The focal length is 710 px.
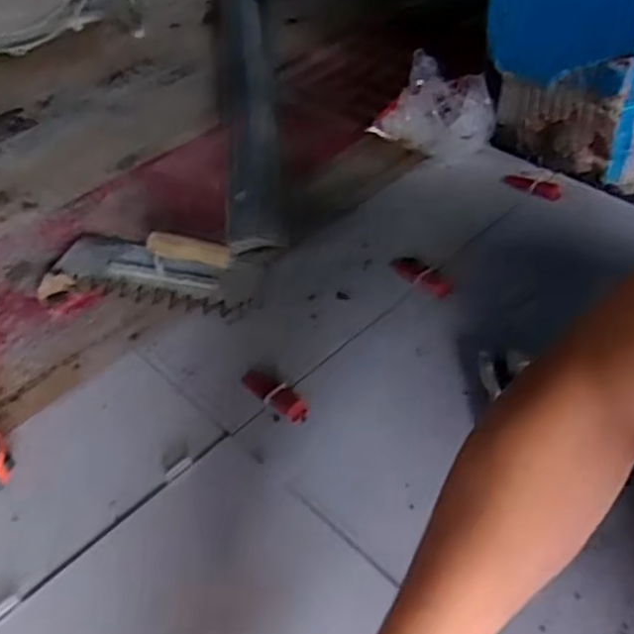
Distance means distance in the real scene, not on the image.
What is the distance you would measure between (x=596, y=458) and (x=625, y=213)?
2.171ft

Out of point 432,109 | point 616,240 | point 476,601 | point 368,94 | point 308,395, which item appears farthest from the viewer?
point 368,94

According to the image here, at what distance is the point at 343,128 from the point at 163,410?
1.885 ft

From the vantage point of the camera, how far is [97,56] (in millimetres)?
1376

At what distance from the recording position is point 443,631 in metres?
0.397

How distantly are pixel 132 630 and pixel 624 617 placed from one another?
1.354 ft

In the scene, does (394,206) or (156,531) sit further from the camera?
(394,206)

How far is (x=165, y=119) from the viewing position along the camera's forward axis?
117.3 cm

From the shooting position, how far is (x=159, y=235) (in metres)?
0.854

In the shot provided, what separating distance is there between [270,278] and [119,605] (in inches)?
17.09

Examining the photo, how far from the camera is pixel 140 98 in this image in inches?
48.84

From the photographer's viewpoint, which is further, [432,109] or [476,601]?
[432,109]

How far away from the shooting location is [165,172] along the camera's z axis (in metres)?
1.083

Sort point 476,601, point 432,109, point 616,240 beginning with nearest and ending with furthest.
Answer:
point 476,601 → point 616,240 → point 432,109

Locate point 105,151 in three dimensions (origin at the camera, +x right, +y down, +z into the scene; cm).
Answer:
(-33.8, -26.6, 113.8)

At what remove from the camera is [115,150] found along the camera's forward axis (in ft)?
3.729

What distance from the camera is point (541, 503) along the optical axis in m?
0.392

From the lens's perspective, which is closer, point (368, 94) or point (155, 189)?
point (155, 189)

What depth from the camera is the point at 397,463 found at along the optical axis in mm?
713

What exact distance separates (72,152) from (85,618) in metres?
0.769

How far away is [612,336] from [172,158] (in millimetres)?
863

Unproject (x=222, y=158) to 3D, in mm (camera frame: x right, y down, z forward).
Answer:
(-144, -243, 1076)

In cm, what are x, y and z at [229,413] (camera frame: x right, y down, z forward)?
(-9.5, 10.4, 77.5)
